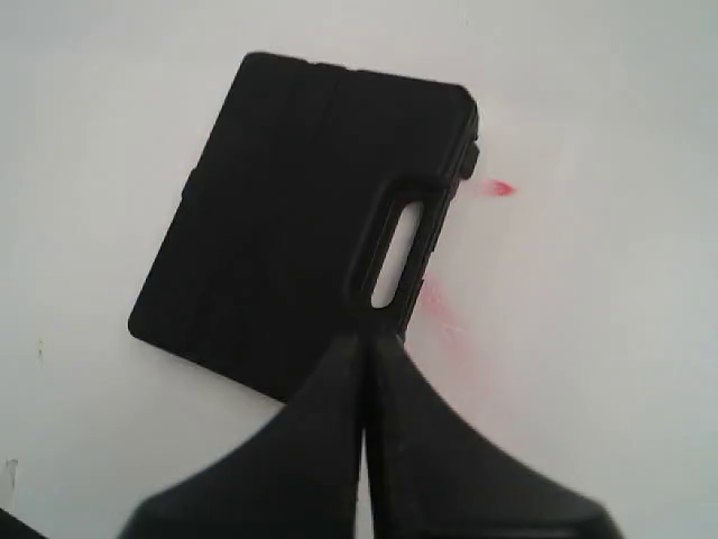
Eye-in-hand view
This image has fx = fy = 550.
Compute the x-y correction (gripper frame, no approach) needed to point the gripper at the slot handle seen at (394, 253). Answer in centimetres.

It's 3.3 cm to the right and 9.2 cm down.

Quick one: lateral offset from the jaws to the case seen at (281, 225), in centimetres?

Just about 5.9 cm to the left.

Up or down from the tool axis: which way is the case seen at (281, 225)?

In the gripper's own frame, pointing straight at the case seen at (281, 225) requires the gripper to move down.

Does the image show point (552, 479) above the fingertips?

No.

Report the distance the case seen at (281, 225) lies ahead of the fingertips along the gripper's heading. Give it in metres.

0.317 m more.

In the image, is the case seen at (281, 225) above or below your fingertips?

The case seen at (281, 225) appears above the fingertips in the image.

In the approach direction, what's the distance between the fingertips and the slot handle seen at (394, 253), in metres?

0.330 m from the fingertips.

